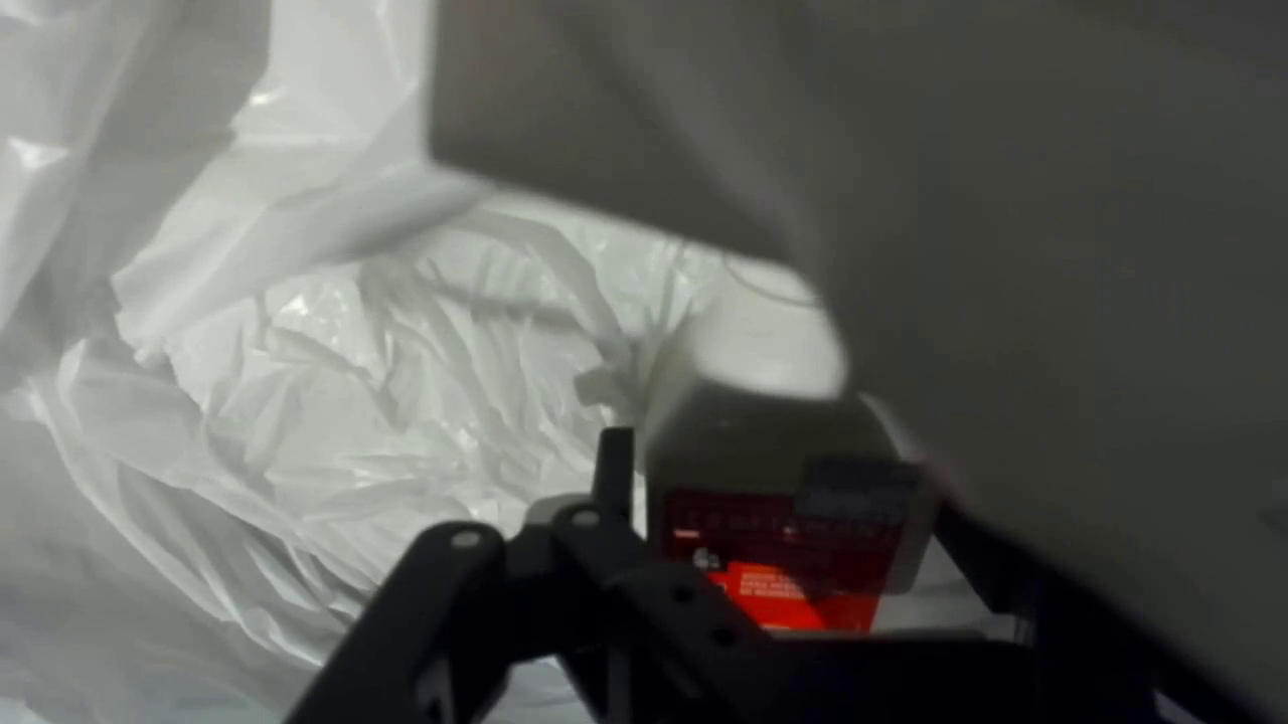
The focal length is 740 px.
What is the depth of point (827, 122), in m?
0.122
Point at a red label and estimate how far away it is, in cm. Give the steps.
Pixel: (798, 566)
Endpoints: (666, 552), (889, 570)
Span in the image = √((889 - 666)² + (570 - 552)²) = 224 px
True span ≈ 4.6 cm
Depth = focal length · true span / span in the image = 740 · 4.6 / 224 = 15.2 cm
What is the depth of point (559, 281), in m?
0.149
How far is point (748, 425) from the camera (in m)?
0.146
